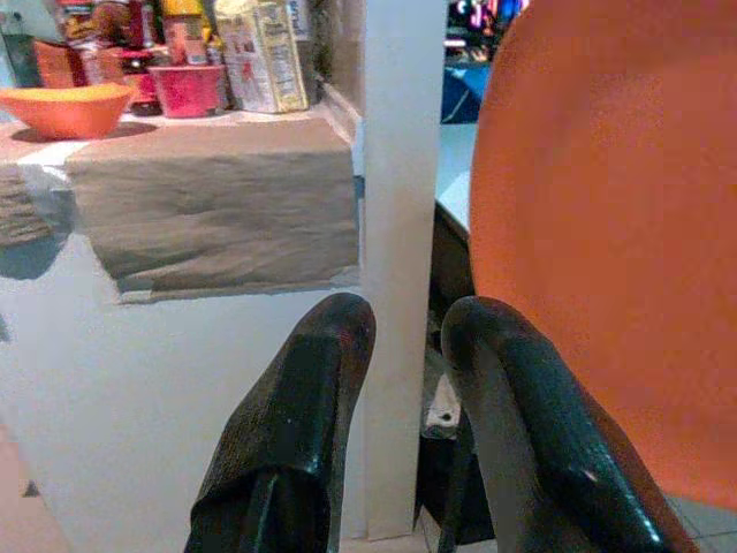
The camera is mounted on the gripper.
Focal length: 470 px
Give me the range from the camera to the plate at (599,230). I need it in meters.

~0.213 m

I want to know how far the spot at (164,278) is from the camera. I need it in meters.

~0.606 m

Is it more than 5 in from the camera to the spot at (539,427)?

No

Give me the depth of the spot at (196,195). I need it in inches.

~22.0 in

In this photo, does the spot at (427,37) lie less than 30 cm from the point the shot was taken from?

No

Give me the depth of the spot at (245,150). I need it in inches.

~21.9 in

